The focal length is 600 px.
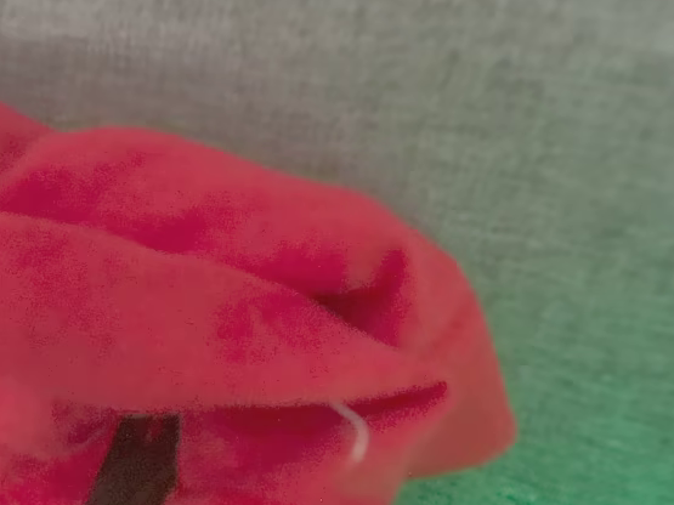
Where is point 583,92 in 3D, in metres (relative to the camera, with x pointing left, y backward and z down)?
(-0.030, -0.083, -0.020)

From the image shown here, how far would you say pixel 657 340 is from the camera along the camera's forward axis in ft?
0.283

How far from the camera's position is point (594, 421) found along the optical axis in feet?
0.290

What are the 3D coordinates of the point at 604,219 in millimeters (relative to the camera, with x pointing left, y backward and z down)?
(-32, -85, -4)

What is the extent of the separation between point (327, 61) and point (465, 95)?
0.019 metres

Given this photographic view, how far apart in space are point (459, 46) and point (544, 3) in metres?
0.011

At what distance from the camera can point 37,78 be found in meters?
0.090

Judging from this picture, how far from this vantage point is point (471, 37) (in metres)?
0.084

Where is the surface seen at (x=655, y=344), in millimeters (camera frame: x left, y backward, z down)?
(-39, -86, 12)

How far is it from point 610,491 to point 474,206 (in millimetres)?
42

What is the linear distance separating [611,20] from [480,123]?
1.9 cm

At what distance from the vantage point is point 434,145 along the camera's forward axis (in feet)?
0.281

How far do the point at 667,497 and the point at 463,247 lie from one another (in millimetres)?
42

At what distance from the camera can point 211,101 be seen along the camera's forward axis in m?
0.088

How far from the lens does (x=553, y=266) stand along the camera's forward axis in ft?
0.283

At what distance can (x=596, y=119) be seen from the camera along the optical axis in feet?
0.274

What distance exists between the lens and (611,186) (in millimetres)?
84

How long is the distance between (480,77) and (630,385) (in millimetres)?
44
